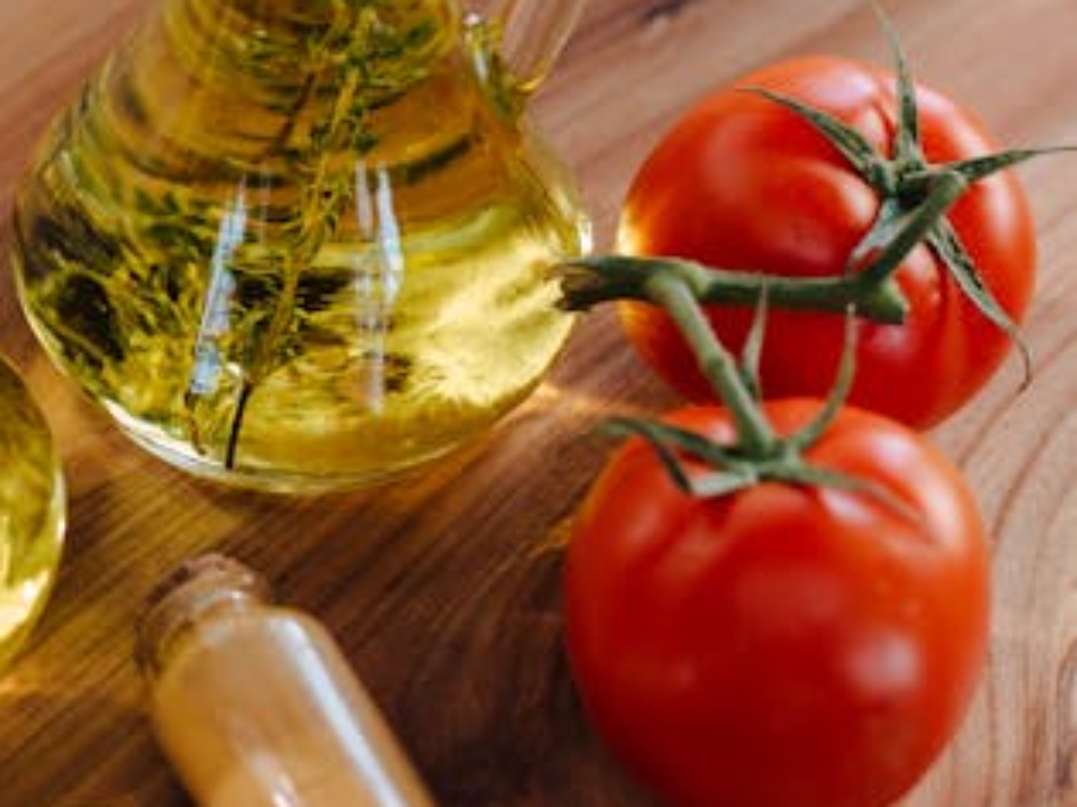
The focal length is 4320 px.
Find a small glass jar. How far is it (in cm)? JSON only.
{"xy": [316, 805], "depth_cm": 59.4}
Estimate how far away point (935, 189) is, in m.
0.633
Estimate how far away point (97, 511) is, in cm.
66.4
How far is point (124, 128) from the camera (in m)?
0.639
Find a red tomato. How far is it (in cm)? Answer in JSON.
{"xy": [781, 627], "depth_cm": 59.1}
